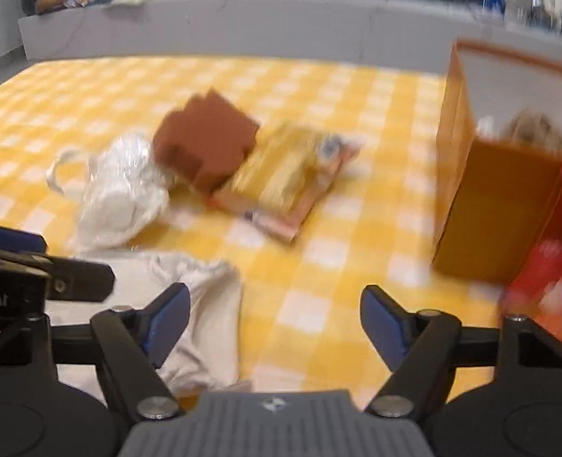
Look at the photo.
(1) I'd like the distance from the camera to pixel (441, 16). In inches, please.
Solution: Estimated at 53.6 in.
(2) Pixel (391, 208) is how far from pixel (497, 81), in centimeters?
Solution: ~18.0 cm
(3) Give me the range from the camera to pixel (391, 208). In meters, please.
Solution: Around 0.330 m.
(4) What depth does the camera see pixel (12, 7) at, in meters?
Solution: Its depth is about 1.932 m.
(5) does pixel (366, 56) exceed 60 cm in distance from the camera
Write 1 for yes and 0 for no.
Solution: 1
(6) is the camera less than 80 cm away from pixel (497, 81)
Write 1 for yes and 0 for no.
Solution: 1
